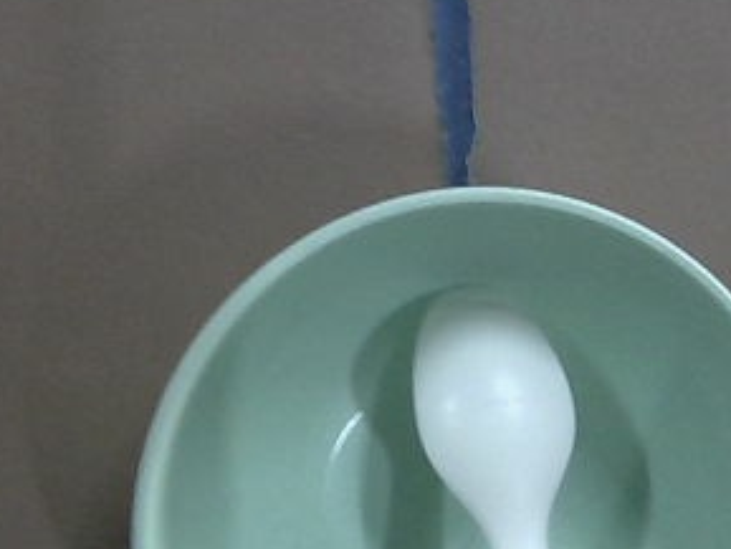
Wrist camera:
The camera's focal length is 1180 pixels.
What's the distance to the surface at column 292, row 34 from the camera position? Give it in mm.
roughly 276 millimeters
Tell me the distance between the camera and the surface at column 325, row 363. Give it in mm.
roughly 259 millimeters
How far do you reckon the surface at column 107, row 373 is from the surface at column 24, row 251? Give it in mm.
roughly 33 millimeters
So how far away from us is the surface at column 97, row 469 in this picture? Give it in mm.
roughly 268 millimeters
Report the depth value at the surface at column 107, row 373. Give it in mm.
roughly 269 millimeters
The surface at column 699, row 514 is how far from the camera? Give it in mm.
roughly 258 millimeters
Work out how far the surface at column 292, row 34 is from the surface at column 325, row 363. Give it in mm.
roughly 77 millimeters
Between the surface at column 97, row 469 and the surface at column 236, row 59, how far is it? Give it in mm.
roughly 99 millimeters
